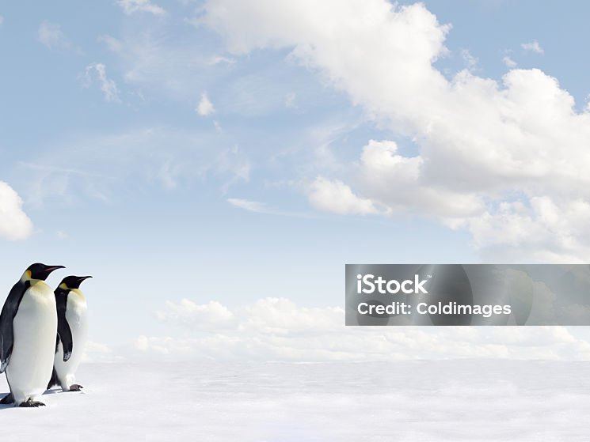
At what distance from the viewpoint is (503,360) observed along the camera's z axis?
1551 centimetres

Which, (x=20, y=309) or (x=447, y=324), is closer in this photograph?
(x=20, y=309)

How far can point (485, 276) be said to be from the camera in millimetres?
15163

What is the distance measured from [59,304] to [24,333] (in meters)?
1.67

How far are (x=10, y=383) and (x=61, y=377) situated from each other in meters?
1.54

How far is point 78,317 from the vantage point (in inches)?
397

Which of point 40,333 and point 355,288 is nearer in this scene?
point 40,333

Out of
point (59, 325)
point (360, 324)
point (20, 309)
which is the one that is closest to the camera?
point (20, 309)

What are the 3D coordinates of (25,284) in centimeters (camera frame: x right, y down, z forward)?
(-316, 74, 854)

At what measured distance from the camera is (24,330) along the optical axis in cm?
835

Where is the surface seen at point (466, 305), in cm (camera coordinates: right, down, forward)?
(344, 170, 1494)

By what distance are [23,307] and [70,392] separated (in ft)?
6.51

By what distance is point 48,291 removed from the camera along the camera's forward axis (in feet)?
28.3

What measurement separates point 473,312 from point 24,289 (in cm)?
942

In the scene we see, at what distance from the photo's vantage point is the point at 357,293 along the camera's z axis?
14881 mm

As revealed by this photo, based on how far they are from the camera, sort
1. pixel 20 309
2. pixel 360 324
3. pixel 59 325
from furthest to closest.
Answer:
pixel 360 324, pixel 59 325, pixel 20 309

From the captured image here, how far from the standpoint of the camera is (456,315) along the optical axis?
14895 millimetres

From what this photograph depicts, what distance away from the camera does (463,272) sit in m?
15.1

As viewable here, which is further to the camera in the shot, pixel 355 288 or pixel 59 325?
pixel 355 288

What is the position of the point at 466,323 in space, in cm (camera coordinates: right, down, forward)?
(343, 207, 1495)

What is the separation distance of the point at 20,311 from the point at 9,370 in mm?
688

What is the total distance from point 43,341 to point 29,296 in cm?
54

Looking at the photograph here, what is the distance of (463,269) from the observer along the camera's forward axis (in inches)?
593
